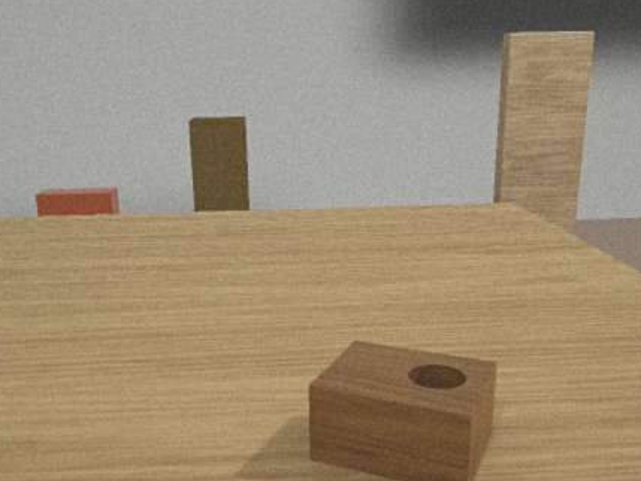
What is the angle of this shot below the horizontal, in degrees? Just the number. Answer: 14
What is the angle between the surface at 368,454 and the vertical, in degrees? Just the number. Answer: 0
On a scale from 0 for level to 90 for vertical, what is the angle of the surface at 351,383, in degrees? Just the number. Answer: 0
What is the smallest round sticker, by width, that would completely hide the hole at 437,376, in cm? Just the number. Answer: 2
